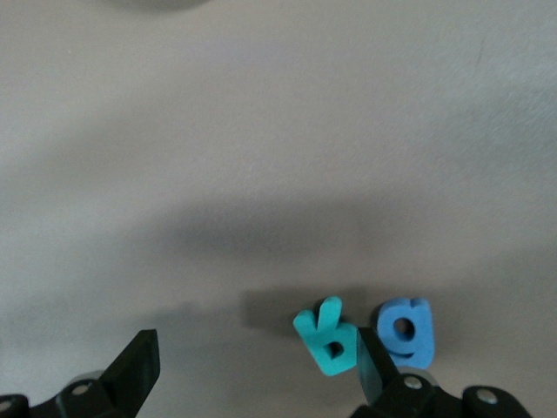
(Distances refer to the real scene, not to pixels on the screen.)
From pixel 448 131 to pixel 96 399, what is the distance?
16.1 centimetres

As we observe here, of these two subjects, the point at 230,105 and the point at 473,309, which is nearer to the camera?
the point at 473,309

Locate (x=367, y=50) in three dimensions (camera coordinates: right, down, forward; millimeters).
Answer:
(39, -71, 149)

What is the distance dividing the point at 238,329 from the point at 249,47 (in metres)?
0.15

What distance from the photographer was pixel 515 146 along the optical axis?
0.14m

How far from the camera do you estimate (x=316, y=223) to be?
0.17 m

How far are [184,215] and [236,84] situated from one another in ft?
0.25

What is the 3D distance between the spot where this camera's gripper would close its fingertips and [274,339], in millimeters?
23

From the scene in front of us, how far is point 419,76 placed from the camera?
14.4 cm

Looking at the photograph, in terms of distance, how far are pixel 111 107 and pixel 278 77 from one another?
0.10 meters

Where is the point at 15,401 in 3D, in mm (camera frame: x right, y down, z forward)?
(-77, 55, 97)

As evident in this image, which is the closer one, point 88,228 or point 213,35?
point 213,35

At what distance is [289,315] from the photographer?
178mm

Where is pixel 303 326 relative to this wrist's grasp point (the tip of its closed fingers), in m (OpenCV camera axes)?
(0.022, -0.002, 0.004)

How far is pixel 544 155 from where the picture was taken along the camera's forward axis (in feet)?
0.44

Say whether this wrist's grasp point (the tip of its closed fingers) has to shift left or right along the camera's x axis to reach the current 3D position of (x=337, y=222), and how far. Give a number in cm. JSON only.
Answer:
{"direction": "right", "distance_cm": 3.8}

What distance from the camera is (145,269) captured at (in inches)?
8.07

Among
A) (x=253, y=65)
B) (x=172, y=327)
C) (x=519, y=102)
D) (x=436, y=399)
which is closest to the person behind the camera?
(x=436, y=399)

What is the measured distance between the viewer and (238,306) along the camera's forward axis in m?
0.19

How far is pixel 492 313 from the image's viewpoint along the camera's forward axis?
0.481 feet

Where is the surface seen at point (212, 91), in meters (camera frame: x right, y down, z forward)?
(-0.035, -0.062, 0.175)

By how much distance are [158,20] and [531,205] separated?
201 mm

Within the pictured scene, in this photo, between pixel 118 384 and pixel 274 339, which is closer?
pixel 118 384

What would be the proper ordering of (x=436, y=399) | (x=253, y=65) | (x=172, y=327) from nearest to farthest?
(x=436, y=399), (x=253, y=65), (x=172, y=327)

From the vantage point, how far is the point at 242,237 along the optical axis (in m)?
0.18

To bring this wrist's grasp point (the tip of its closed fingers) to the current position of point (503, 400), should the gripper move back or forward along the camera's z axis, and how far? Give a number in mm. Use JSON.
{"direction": "back", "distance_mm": 71}

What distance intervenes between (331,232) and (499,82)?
0.09 meters
